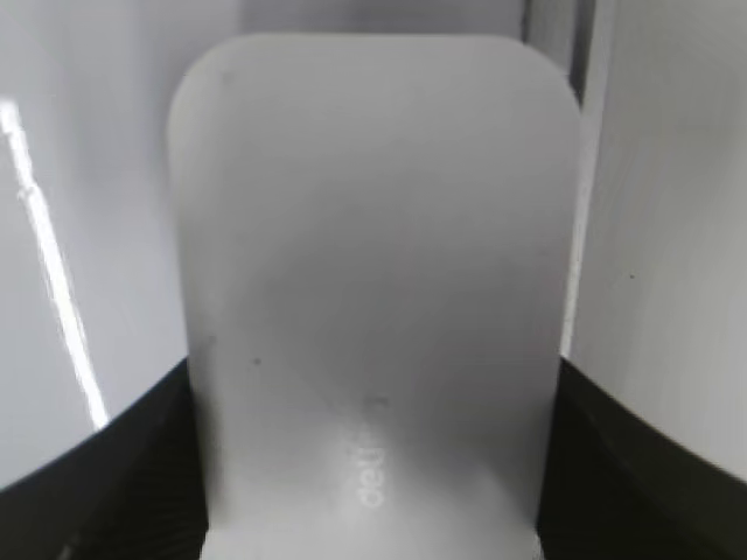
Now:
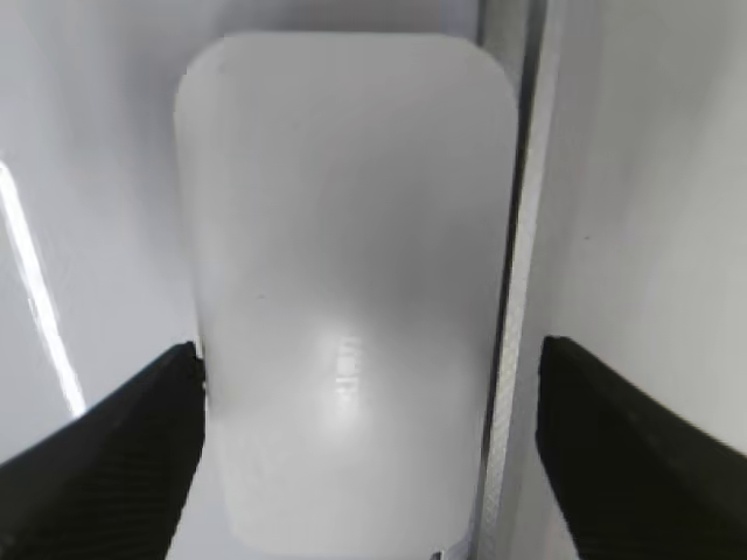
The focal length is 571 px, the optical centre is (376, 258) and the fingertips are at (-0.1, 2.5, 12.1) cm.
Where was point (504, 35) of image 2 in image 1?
[551, 26]
